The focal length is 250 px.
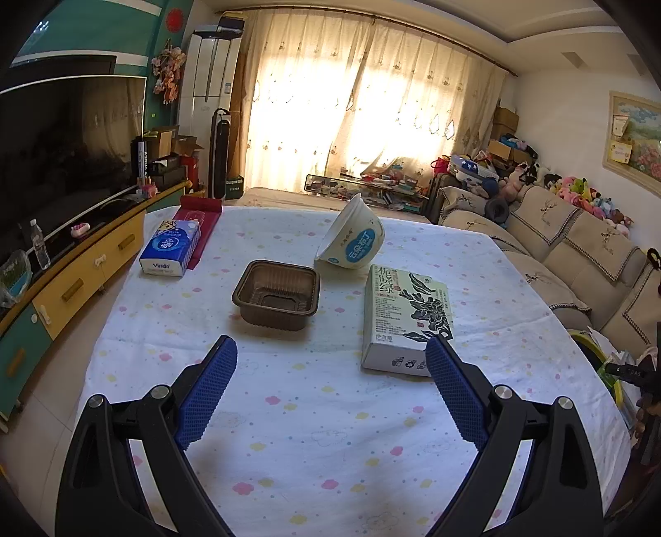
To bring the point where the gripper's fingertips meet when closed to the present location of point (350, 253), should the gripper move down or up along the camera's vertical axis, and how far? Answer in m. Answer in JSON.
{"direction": "up", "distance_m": 0.055}

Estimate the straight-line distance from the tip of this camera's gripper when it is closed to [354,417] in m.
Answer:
0.070

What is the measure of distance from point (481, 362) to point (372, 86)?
2816 millimetres

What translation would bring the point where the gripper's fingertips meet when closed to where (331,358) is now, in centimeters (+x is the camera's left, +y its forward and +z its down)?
(-0.3, 6.4, 3.3)

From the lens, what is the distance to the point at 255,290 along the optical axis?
0.244 metres

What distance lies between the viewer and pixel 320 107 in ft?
7.466

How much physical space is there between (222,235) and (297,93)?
2.615 metres

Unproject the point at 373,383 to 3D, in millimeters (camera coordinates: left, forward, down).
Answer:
(-35, 180, 85)

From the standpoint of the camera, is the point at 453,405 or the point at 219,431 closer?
the point at 453,405

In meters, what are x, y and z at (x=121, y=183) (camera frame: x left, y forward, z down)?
(1.436, 1.247, -0.616)

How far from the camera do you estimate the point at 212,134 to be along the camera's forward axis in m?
1.840

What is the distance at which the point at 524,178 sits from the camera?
1.776 m

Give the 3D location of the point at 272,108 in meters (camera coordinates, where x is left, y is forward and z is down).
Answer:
(0.593, 2.256, -1.736)

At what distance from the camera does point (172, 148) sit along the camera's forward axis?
5.172 feet

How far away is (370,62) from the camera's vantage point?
196.8 centimetres

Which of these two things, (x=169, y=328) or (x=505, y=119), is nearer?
(x=169, y=328)

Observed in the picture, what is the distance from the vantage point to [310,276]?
24.4 cm

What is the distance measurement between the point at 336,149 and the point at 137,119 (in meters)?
2.008

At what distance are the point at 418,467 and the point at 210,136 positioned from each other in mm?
2478

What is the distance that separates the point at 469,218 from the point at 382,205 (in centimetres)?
91.6

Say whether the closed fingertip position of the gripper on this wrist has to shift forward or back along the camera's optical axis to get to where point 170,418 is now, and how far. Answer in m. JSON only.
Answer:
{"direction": "back", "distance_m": 0.073}

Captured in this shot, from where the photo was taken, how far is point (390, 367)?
0.608 feet

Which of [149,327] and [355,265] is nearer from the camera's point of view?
[149,327]

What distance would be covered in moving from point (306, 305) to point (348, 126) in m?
2.688

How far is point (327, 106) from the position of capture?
227.3 cm

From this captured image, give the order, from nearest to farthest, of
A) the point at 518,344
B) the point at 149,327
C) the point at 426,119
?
the point at 149,327
the point at 518,344
the point at 426,119

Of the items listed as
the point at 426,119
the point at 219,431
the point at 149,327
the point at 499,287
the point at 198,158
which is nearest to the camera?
the point at 219,431
